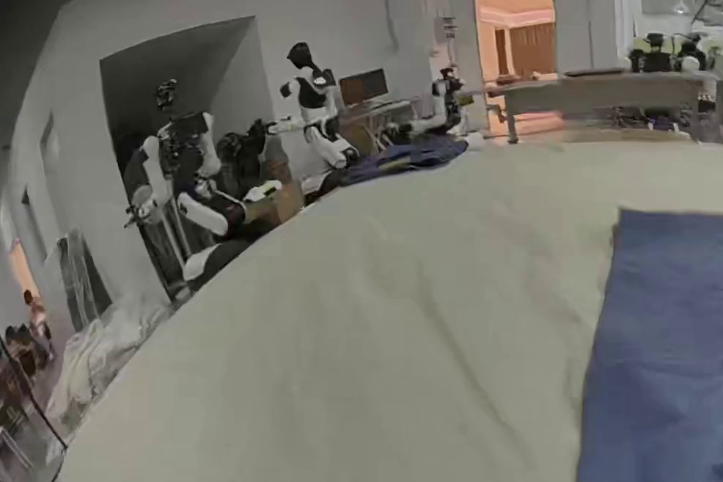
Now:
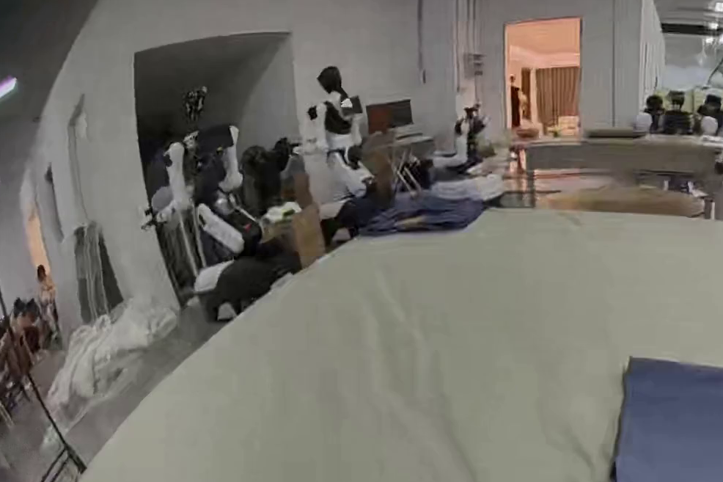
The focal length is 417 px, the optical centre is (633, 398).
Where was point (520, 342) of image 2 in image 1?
[508, 237]
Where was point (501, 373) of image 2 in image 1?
[488, 263]
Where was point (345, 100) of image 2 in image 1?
[317, 76]
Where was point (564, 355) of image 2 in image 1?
[552, 243]
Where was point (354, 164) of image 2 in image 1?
[332, 136]
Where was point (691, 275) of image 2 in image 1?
[679, 180]
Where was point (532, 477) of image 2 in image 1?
[522, 340]
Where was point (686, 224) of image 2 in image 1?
[673, 144]
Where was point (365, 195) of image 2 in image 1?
[346, 165]
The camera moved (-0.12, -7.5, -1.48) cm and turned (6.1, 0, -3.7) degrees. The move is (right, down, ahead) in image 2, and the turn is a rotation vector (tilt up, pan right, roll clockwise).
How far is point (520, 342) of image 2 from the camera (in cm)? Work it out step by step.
In image 1: (508, 237)
Lens distortion: too large to triangulate
Depth ≈ 45.5 cm
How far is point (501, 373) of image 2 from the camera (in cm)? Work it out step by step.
In image 1: (488, 263)
Lens distortion: too large to triangulate
Depth ≈ 40.6 cm
